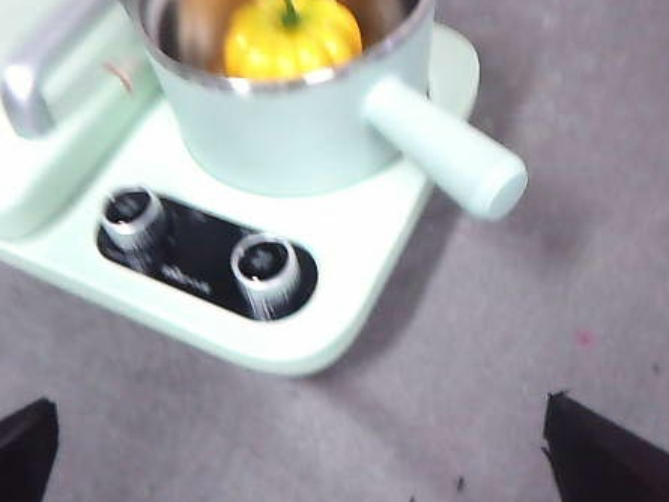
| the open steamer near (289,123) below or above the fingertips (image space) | above |
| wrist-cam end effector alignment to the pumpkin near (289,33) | left 0.6 cm and up 5.1 cm |
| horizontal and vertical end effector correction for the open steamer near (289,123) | left 0.6 cm and up 1.2 cm |
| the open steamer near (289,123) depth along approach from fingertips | 23.0 cm |
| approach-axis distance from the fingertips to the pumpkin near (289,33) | 28.4 cm |
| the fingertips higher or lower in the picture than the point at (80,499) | higher |
